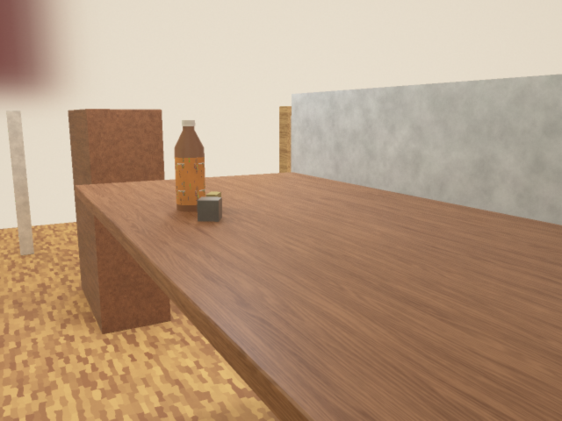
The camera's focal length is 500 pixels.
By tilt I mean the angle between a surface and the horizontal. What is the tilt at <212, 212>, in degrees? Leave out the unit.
90
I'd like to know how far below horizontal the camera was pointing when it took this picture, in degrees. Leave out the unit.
11
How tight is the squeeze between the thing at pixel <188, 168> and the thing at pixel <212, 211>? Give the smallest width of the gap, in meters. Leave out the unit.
0.07
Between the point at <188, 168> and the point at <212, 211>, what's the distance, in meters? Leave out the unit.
0.15
